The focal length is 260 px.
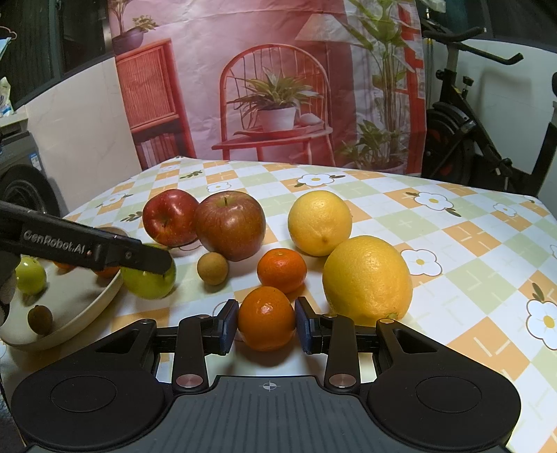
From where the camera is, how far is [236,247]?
21.7cm

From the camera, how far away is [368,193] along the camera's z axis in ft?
1.077

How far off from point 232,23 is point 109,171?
88.3 cm

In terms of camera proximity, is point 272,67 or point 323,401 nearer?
point 323,401

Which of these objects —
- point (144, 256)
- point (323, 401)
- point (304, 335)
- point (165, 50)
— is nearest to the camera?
point (323, 401)

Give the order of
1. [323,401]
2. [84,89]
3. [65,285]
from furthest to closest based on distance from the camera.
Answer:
[84,89] → [65,285] → [323,401]

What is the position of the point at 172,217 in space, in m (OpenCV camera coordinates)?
(-0.093, -0.026, 0.246)

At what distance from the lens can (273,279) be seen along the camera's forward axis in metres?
0.186

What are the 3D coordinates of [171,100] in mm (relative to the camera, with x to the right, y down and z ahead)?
(-323, -486, 747)

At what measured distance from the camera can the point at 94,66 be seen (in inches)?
31.33

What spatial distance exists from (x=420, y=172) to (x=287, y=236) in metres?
1.168

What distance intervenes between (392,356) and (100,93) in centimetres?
136.2

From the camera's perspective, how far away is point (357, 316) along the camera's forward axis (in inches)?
5.22

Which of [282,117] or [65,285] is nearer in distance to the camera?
[65,285]

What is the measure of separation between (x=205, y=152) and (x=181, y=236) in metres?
0.712

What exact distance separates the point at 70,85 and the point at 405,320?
1.470 meters

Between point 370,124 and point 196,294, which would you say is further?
point 370,124

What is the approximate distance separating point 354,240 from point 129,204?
408mm

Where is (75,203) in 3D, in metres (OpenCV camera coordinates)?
(-1.021, -0.215, 1.102)

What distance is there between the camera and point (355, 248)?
14.8 centimetres

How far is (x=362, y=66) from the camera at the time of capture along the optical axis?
795mm

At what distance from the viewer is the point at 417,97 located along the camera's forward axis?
0.884 metres

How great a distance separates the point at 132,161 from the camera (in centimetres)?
108.3
